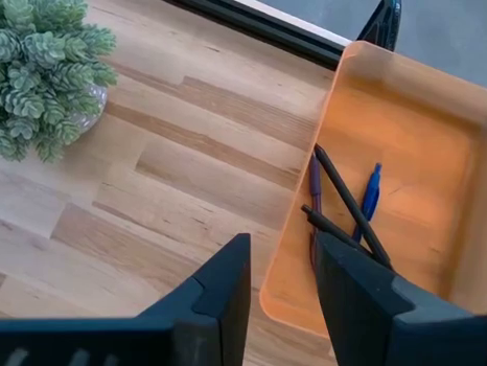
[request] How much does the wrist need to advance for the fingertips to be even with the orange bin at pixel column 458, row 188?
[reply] The orange bin at pixel column 458, row 188 is 24.3 cm ahead.
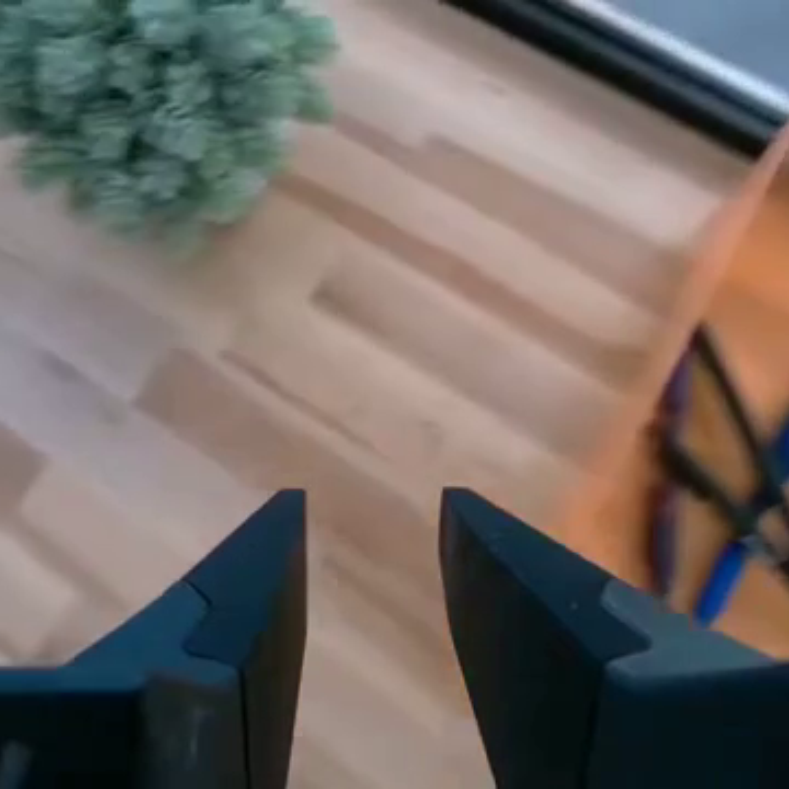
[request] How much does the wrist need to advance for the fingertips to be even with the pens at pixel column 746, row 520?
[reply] The pens at pixel column 746, row 520 is 17.6 cm ahead.
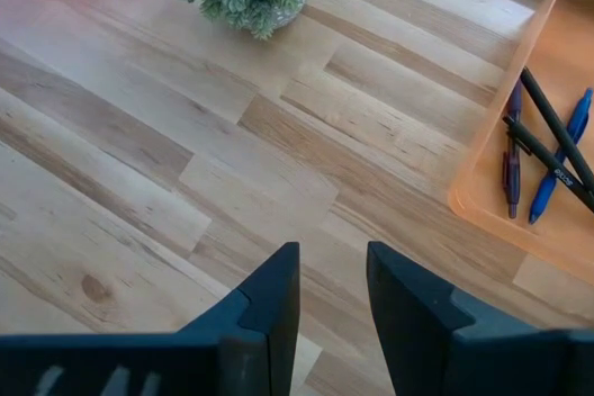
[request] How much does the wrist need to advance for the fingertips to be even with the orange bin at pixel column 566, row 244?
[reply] The orange bin at pixel column 566, row 244 is 18.8 cm ahead.
